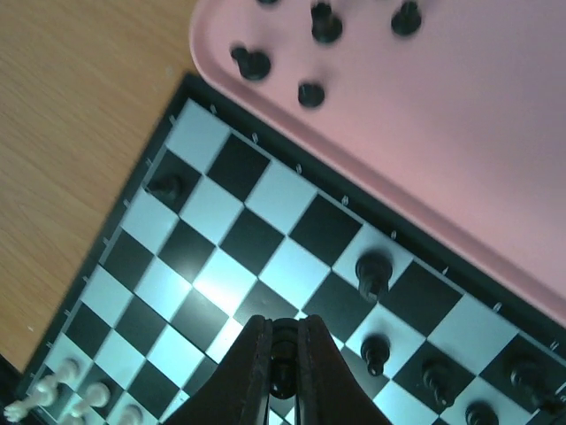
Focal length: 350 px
**Question:** The surface at <521, 34> to the surface at <256, 155>, how far?
Options: 152 millimeters | 254 millimeters
**Answer:** 152 millimeters

**Question:** The surface at <80, 189> to the surface at <428, 318>, how far?
Options: 485 millimeters | 251 millimeters
**Answer:** 251 millimeters

**Question:** The surface at <84, 24> to the surface at <159, 179>, how far?
Options: 132 millimeters | 93 millimeters
**Answer:** 132 millimeters

**Question:** depth of the surface at <84, 24>
Options: 129 millimeters | 242 millimeters | 856 millimeters | 455 millimeters
**Answer:** 242 millimeters

**Question:** I want to know how far the surface at <159, 179> is from the camera.
Options: 112 millimeters | 214 millimeters | 59 millimeters | 31 millimeters
**Answer:** 214 millimeters

**Question:** What is the depth value of the surface at <256, 155>?
Options: 203 millimeters | 368 millimeters
**Answer:** 203 millimeters

**Question:** Of the surface at <80, 189> and the surface at <428, 318>, is the latter farther from the camera?
Options: Yes | No
**Answer:** No

